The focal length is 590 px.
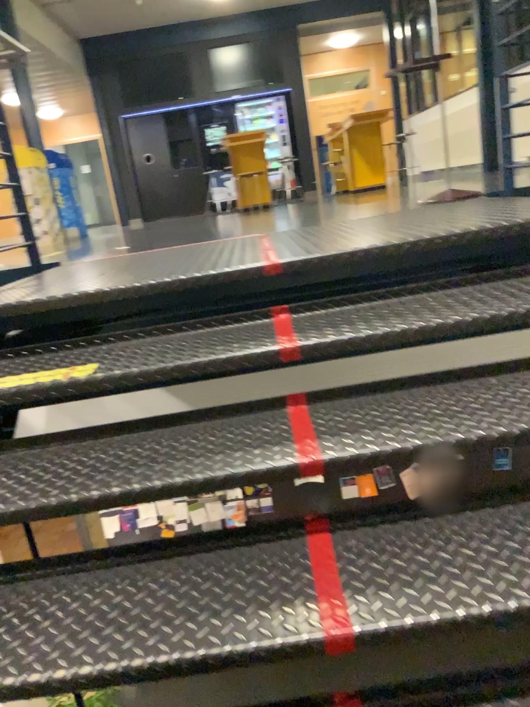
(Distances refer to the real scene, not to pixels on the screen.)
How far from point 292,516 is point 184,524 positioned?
231 millimetres

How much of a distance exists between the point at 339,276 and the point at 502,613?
109cm

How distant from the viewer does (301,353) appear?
1.49m

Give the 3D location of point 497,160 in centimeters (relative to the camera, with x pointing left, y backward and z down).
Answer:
(-111, -282, -88)

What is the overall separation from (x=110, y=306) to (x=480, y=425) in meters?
1.11

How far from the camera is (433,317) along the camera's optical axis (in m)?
1.51

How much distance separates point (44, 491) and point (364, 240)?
1218 millimetres

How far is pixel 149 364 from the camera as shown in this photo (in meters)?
1.50

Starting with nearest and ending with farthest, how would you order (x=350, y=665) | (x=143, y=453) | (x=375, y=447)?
(x=350, y=665)
(x=375, y=447)
(x=143, y=453)

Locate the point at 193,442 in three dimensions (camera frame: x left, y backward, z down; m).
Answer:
(0.17, -1.40, 0.23)

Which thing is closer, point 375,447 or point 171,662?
point 171,662

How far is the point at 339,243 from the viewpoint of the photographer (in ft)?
6.49

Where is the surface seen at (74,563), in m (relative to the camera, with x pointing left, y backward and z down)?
(0.41, -1.27, 0.47)

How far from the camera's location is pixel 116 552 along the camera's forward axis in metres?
1.27

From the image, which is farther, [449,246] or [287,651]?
[449,246]

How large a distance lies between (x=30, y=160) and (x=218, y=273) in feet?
5.26

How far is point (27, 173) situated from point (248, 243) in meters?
1.18

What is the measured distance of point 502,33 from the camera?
2666mm

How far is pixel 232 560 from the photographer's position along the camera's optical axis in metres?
1.21

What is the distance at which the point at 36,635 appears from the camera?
42.3 inches

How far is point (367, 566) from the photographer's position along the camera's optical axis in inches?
44.0

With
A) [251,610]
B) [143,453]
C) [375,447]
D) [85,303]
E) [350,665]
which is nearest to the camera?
[350,665]

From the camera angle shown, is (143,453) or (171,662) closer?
(171,662)
